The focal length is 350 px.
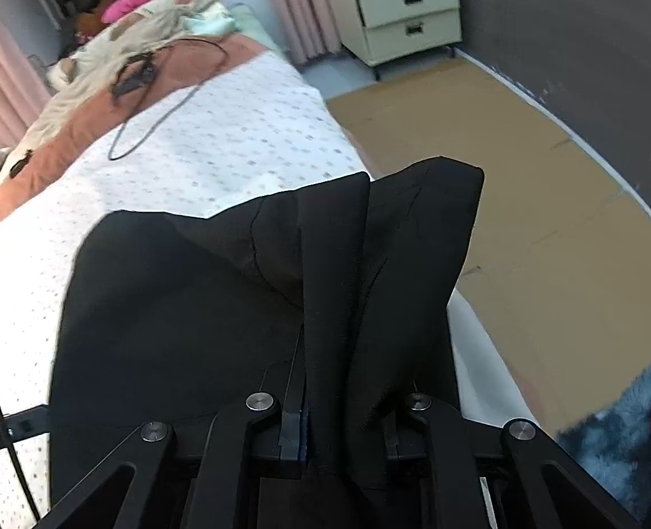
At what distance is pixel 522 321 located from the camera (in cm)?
75.9

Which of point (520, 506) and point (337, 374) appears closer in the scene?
point (520, 506)

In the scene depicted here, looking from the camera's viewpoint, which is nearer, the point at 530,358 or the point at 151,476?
the point at 151,476

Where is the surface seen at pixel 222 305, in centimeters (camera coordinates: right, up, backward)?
(-6.2, -2.5, -20.8)

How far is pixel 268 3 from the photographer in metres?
1.36

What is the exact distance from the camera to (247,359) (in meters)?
0.19

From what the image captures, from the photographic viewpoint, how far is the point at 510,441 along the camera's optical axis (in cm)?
6.5

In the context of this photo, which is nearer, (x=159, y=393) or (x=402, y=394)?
(x=402, y=394)

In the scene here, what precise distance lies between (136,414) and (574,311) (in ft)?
2.99

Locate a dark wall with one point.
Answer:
(595, 7)

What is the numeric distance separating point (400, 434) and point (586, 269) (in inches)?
38.05

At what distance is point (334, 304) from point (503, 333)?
2.632 feet

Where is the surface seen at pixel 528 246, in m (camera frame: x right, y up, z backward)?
(0.554, 0.042, -0.857)

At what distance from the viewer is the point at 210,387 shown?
0.18 m

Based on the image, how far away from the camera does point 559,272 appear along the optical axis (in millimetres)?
790

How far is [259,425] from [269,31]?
1796 mm

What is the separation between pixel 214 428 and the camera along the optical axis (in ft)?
0.24

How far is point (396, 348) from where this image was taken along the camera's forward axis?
90mm
